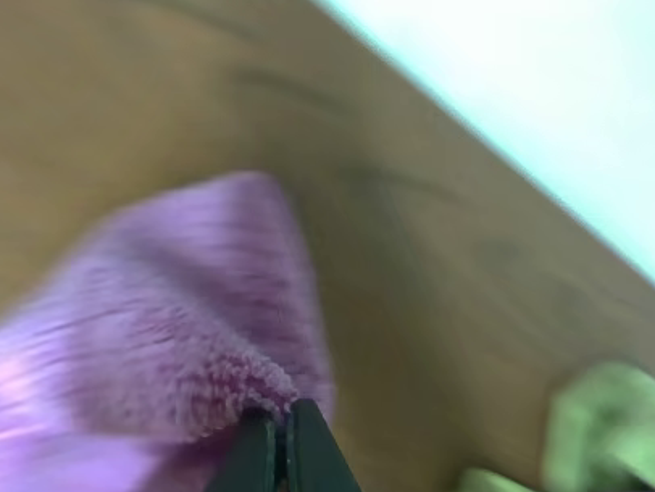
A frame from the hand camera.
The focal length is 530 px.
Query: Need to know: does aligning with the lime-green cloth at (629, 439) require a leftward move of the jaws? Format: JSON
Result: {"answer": false}
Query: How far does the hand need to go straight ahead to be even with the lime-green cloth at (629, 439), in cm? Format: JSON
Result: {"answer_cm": 21.5}
